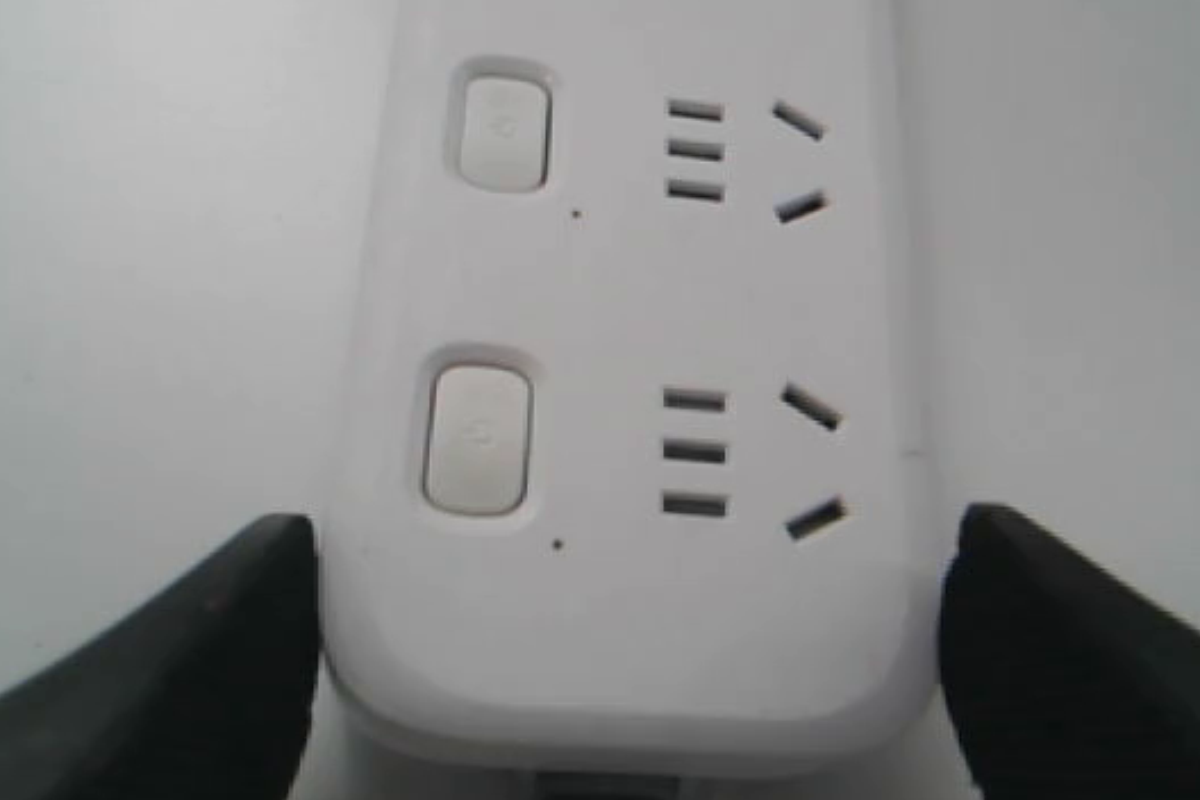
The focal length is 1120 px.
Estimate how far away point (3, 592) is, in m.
0.14
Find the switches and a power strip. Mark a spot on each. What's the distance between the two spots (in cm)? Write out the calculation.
Switches: pixel (476, 432), depth ≈ 11.7 cm
Power strip: pixel (651, 301), depth ≈ 12.6 cm
Gap across the image ≈ 2.3 cm
Depth gap = 12.6 - 11.7 = 0.9 cm
Distance = √(gap across the image² + depth gap²) = √(2.3² + 0.9²) = 2.5 cm
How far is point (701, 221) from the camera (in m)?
0.13
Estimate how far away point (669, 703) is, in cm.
10.9
